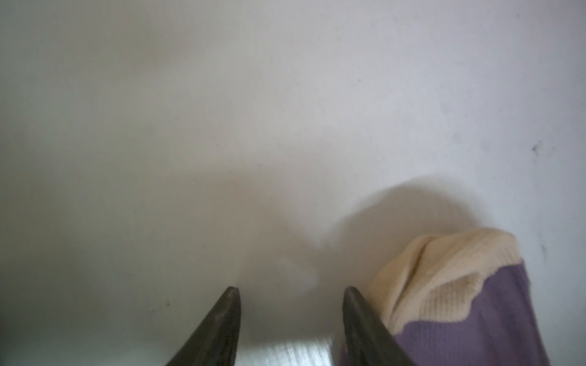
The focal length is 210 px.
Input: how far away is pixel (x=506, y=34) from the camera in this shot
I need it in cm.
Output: 10.9 cm.
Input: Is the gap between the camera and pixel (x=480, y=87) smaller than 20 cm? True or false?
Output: True.
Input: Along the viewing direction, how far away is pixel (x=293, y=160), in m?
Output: 0.101 m.
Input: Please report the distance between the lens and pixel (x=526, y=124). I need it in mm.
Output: 106 mm.
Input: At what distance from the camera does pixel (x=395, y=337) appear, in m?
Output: 0.087 m.
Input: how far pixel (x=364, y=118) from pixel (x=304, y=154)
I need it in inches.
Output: 1.3 in.
